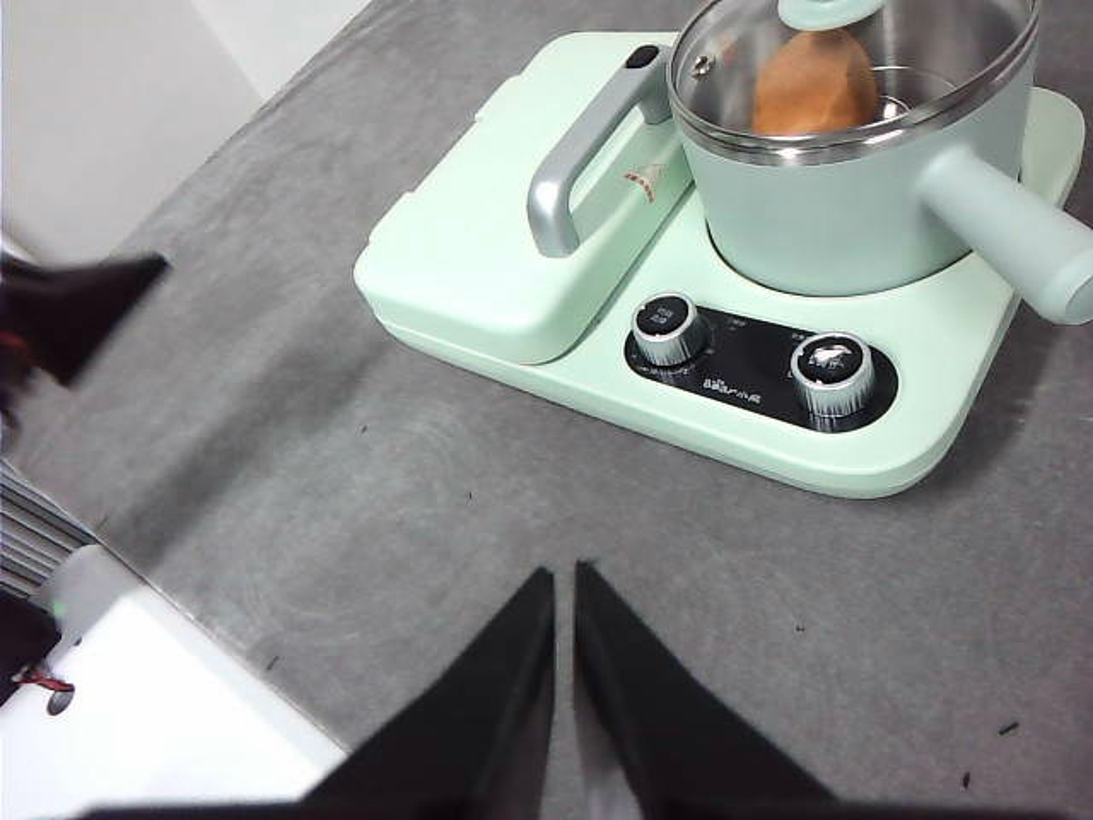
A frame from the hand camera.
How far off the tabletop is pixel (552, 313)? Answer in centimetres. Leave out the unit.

8.0

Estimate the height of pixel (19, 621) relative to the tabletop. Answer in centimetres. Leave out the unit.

2.7

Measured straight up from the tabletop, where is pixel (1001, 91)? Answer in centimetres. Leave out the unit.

13.5

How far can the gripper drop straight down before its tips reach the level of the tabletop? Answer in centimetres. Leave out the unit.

24.0

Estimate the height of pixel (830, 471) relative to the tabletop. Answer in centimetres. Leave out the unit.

5.2

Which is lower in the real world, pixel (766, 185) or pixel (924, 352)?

pixel (924, 352)

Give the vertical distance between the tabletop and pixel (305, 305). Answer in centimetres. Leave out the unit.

0.0

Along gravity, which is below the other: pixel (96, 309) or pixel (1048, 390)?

pixel (1048, 390)

